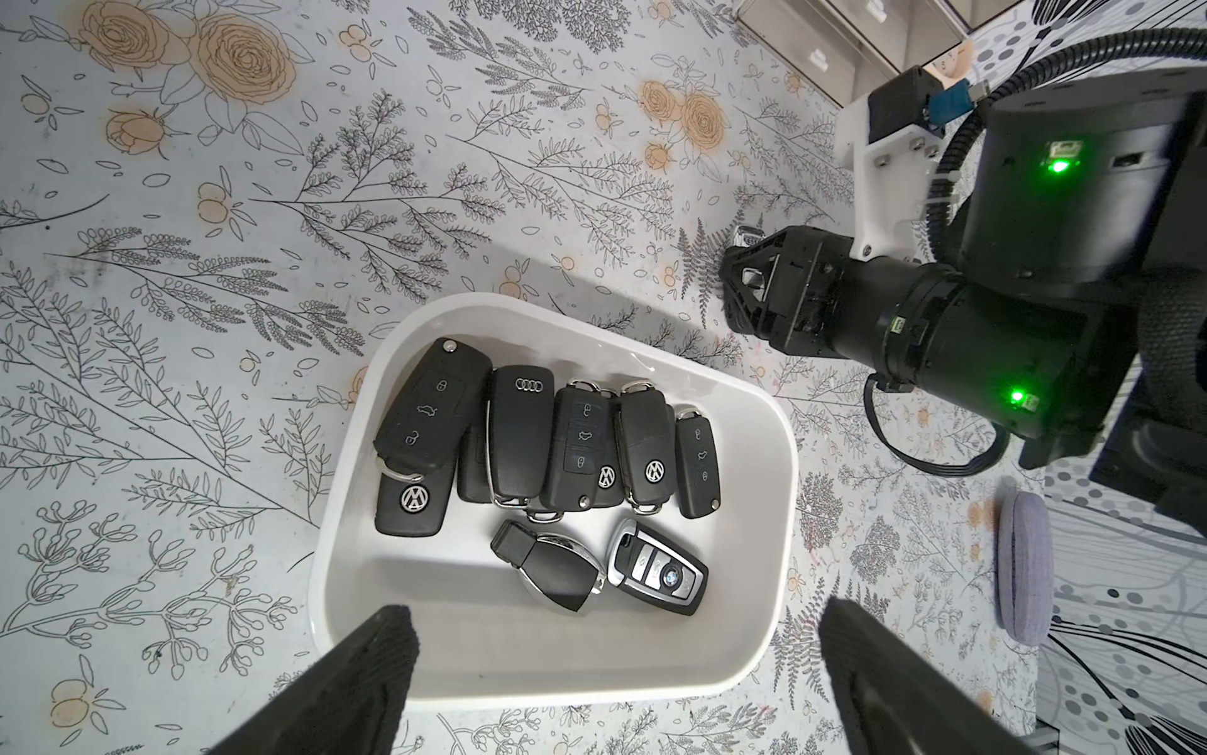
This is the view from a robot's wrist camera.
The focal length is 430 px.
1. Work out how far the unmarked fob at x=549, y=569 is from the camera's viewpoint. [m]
0.248m
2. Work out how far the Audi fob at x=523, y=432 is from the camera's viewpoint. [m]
0.222m
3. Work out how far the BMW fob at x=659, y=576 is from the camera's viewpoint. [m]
0.278m
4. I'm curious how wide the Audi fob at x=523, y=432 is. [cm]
3.4cm
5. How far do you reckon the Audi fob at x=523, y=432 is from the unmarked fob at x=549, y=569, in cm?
8.2cm
